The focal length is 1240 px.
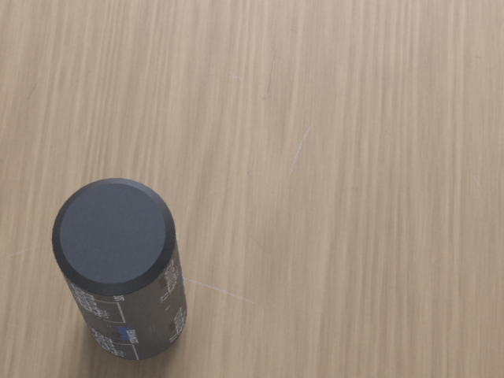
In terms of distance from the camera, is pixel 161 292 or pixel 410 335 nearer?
pixel 161 292

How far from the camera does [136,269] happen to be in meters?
0.521

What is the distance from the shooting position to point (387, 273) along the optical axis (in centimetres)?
66.1

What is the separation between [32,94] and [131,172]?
0.240 feet

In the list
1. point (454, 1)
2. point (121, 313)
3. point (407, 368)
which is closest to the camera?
point (121, 313)

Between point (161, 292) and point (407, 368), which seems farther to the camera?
point (407, 368)

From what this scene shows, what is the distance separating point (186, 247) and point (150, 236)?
13.9 cm

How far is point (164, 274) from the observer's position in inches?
20.95

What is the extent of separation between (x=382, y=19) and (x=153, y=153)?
155 mm

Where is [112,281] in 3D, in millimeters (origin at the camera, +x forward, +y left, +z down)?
(519, 59, 39)

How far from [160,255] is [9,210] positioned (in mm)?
175

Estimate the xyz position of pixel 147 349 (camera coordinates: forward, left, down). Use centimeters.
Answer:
(62.1, 5.2, 8.0)

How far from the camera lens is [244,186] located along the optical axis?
677mm

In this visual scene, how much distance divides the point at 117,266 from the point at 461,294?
0.713 feet

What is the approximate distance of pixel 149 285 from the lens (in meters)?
0.525

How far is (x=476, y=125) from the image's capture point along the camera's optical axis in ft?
2.267

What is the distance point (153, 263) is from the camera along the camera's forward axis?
0.522 m

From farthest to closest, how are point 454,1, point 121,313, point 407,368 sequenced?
point 454,1, point 407,368, point 121,313

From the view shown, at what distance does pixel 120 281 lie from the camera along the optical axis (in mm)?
519

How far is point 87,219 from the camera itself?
52.8 cm

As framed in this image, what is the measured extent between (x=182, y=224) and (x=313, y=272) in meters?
0.075

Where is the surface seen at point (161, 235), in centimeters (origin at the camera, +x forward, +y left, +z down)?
(52.6, 3.8, 2.0)
